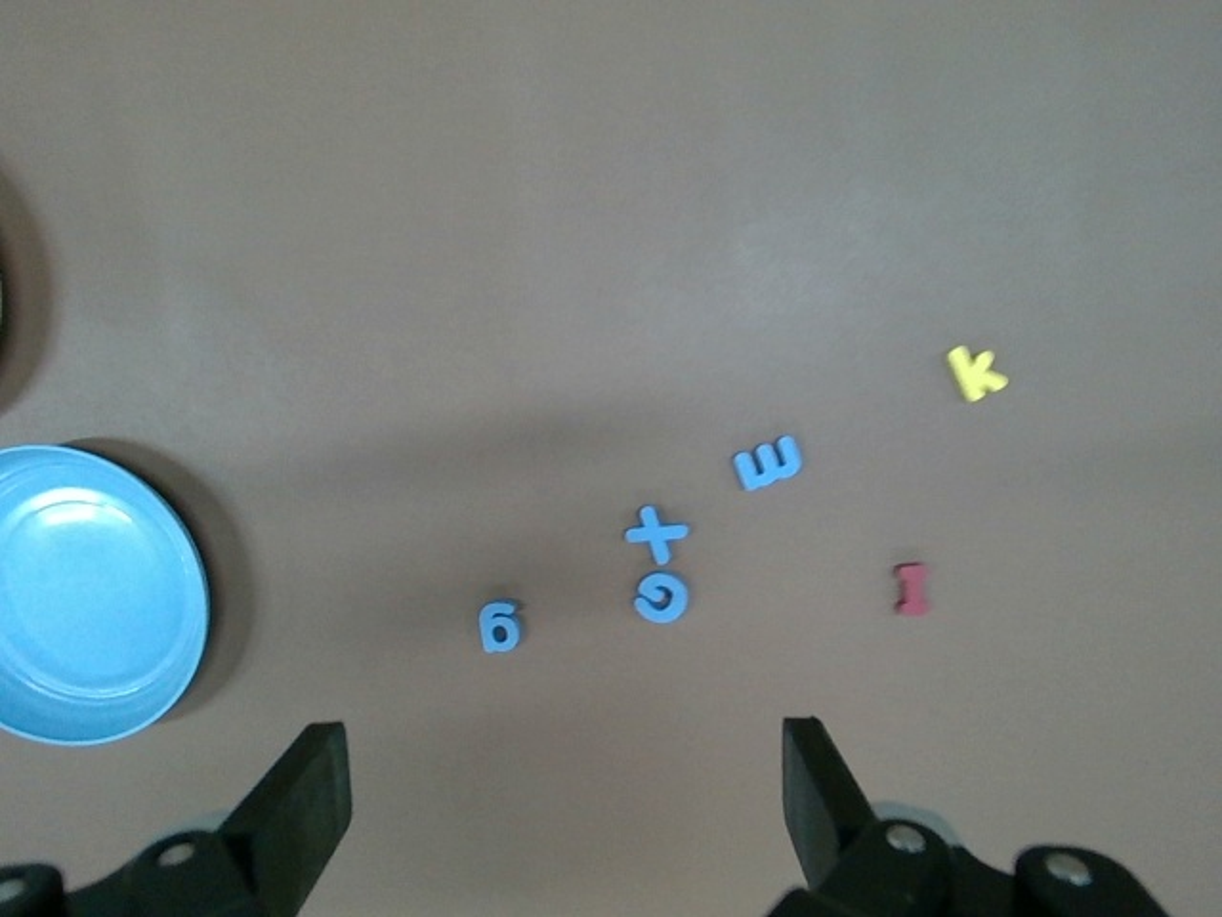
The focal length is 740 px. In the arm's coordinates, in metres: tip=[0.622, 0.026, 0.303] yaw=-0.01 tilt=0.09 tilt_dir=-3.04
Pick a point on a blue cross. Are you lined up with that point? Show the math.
Blue cross: at (652, 533)
Spot straight below the gripper: (634, 498)
Offset right in the image ≈ 0.011 m
Offset up in the image ≈ -0.021 m
Image right, in the arm's axes = (cos(yaw), sin(yaw)) = (cos(-0.01), sin(-0.01)) = (1.000, -0.010)
Image up, in the arm's axes = (-sin(yaw), cos(yaw)) = (0.010, 1.000)
Move = offset right · image right + offset up · image up = 0.011 · (1.000, -0.010) + (-0.021) · (0.010, 1.000) = (0.011, -0.021) m
New position = tip + move = (0.622, 0.026) + (0.011, -0.021) = (0.633, 0.005) m
Distance to move = √(0.011² + (-0.021)²) = 0.024 m
Lined up (within 0.02 m)? 0.024 ≥ 0.02, so no
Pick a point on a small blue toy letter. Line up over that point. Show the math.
Small blue toy letter: at (760, 469)
Spot straight below the gripper: (634, 498)
Offset right in the image ≈ 0.077 m
Offset up in the image ≈ 0.018 m
Image right, in the arm's axes = (cos(yaw), sin(yaw)) = (cos(-0.01), sin(-0.01)) = (1.000, -0.010)
Image up, in the arm's axes = (-sin(yaw), cos(yaw)) = (0.010, 1.000)
Move = offset right · image right + offset up · image up = 0.077 · (1.000, -0.010) + 0.018 · (0.010, 1.000) = (0.077, 0.017) m
New position = tip + move = (0.622, 0.026) + (0.077, 0.017) = (0.699, 0.043) m
Distance to move = √(0.077² + 0.017²) = 0.079 m
Lined up before the move (within 0.02 m)? 0.079 ≥ 0.02, so no
